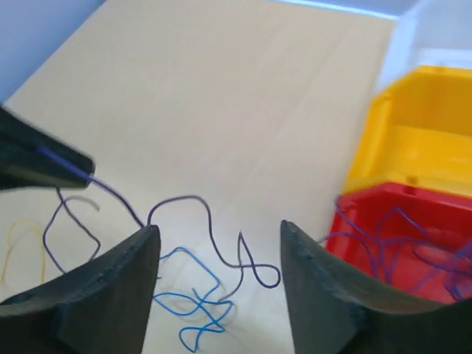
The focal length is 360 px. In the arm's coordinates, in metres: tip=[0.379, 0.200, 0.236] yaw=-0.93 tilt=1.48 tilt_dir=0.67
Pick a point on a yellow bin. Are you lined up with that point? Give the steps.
Yellow bin: pixel (443, 129)
Spot straight below the gripper: (294, 336)
Error right in the image ≈ 0.172 m
Error up in the image ≈ 0.180 m
Image right, in the arm's axes = (cos(yaw), sin(yaw)) = (cos(-0.93), sin(-0.93)) = (0.598, -0.802)
Image up, in the arm's axes = (-sin(yaw), cos(yaw)) = (0.802, 0.598)
Move = error right × image right + error up × image up = 0.172 × (0.598, -0.802) + 0.180 × (0.802, 0.598) = (0.247, -0.030) m
New position = tip + move = (0.379, 0.200) + (0.247, -0.030) = (0.626, 0.170) m
Distance to move = √(0.247² + (-0.030)²) = 0.249 m
Lined up (within 0.02 m)? 0.249 ≥ 0.02, so no
